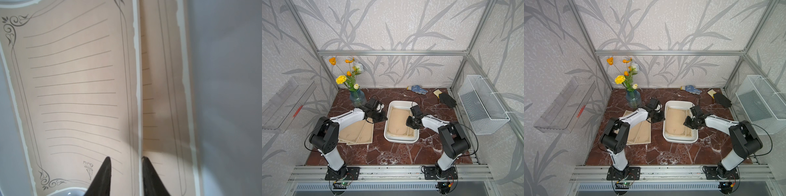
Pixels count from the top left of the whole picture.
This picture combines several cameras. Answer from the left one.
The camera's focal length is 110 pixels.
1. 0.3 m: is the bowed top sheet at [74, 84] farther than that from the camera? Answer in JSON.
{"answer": false}
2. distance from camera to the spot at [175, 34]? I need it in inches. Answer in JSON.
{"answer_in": 3.0}
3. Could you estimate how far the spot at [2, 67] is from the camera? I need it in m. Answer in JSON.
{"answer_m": 0.129}
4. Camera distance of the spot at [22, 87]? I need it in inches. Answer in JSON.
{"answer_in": 5.4}
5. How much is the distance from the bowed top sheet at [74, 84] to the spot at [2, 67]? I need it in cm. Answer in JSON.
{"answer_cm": 9.7}
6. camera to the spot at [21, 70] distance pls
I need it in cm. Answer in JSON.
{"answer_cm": 13.3}
